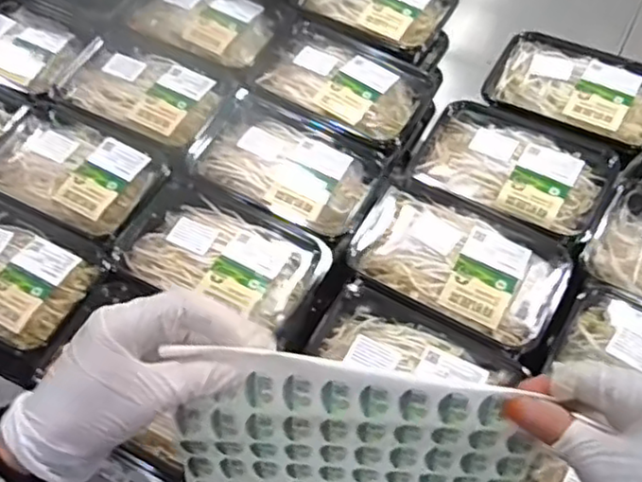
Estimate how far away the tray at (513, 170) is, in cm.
64.3
